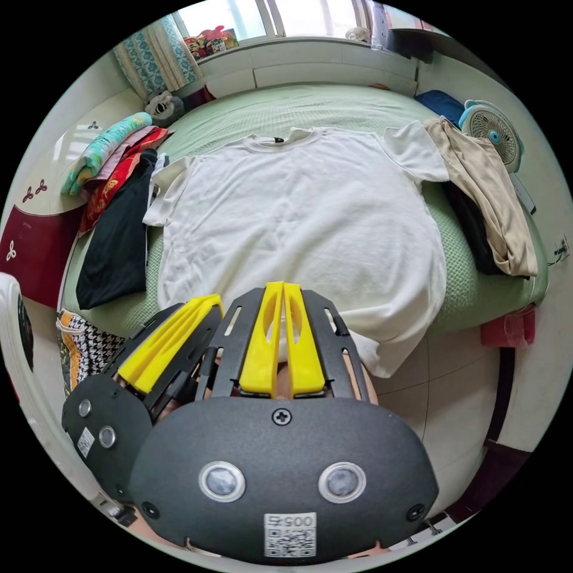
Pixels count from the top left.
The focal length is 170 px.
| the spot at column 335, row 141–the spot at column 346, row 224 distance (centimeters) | 25.9 |
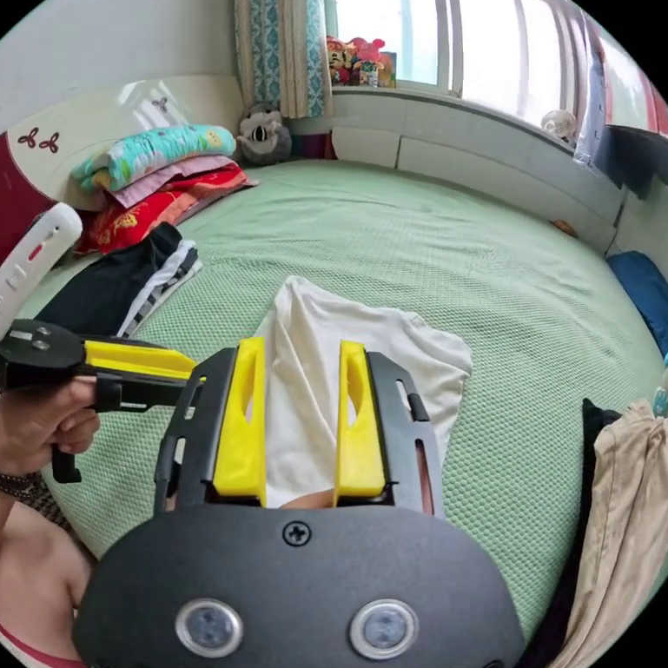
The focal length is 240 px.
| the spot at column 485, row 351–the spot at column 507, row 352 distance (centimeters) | 4.3 |
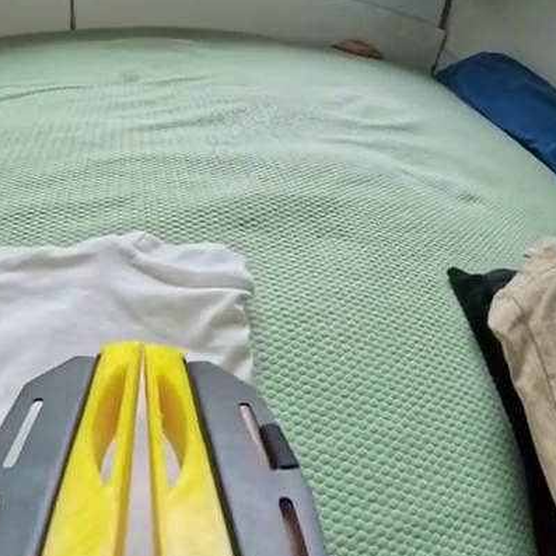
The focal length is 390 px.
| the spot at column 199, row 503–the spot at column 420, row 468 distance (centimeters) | 23.3 |
